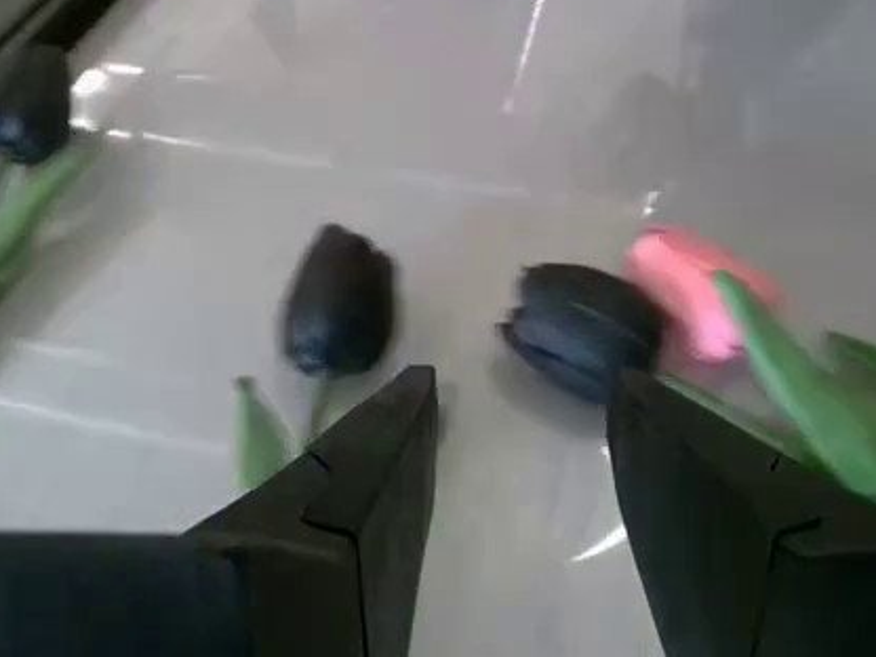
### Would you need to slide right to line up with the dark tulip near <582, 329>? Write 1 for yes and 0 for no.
1

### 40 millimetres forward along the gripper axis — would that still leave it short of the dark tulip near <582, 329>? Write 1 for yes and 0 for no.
1

